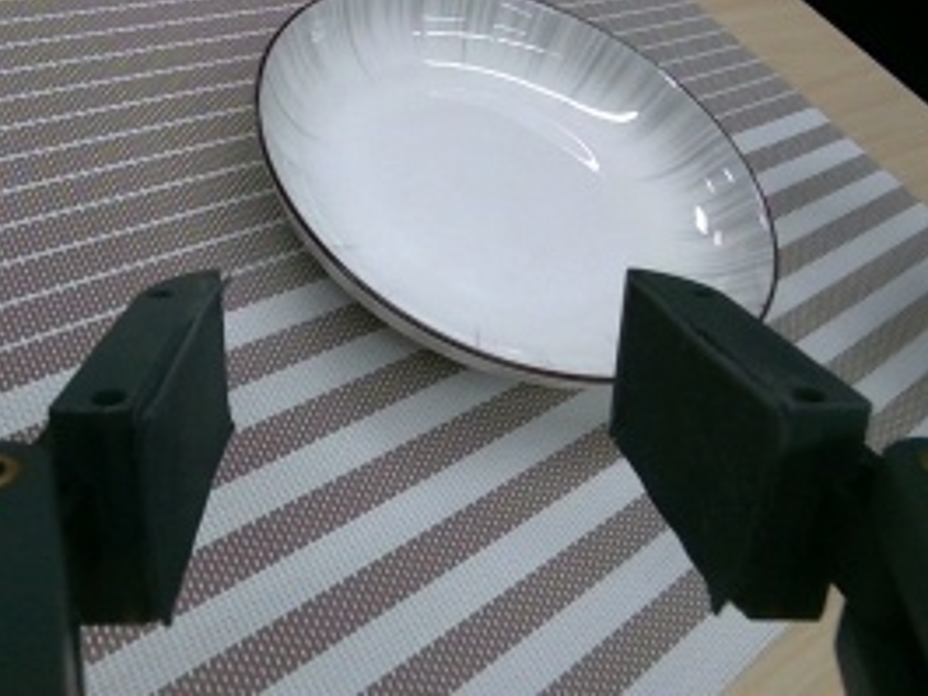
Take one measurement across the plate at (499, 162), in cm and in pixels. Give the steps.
Actual size ≈ 17.5 cm
Opposite edges: (265, 63), (760, 310)
Size in pixels = √((760 − 265)² + (310 − 63)²) = 553 px
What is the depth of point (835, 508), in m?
0.070
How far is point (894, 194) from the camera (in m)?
0.363
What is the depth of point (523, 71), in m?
0.313
